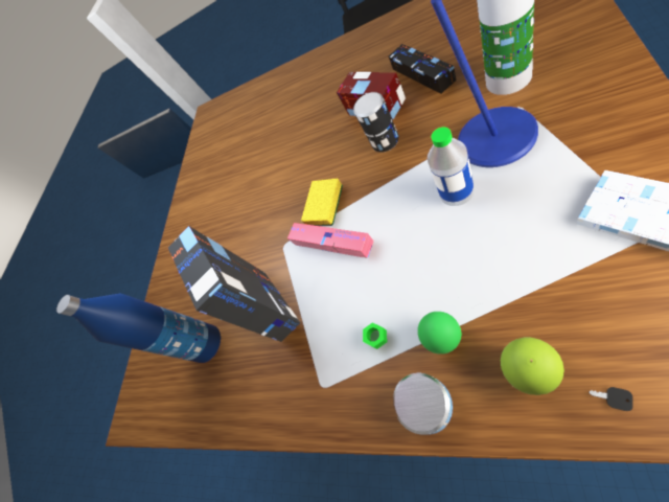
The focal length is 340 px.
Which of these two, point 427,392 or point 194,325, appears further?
point 194,325

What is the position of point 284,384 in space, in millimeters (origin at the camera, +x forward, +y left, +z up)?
(663, 96, -258)

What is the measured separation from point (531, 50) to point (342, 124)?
1.446ft

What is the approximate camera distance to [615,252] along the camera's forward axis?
0.51m

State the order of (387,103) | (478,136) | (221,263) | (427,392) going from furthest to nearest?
(387,103) > (478,136) > (221,263) > (427,392)

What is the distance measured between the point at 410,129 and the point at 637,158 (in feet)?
1.37

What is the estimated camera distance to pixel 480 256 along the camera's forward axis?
600 mm

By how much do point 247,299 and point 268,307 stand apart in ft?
0.18

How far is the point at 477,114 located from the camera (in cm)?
73.1

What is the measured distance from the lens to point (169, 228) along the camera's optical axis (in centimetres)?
106.4

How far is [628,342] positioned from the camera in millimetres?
462

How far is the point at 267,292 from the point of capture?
2.253ft

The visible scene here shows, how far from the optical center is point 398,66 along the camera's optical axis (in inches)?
34.37

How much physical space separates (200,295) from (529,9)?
0.73 m

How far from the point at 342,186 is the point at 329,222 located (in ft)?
0.34

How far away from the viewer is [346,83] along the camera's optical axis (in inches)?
33.47

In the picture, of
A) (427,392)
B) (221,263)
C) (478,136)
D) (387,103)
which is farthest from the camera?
(387,103)

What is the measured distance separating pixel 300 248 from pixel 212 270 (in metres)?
0.28

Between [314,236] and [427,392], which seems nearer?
[427,392]

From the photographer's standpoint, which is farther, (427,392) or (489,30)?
(489,30)

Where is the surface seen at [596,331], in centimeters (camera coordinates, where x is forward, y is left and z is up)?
(48.3, -36.9, -11.3)

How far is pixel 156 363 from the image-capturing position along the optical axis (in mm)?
841

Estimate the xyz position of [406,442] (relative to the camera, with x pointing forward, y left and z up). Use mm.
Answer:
(529, -111, -296)
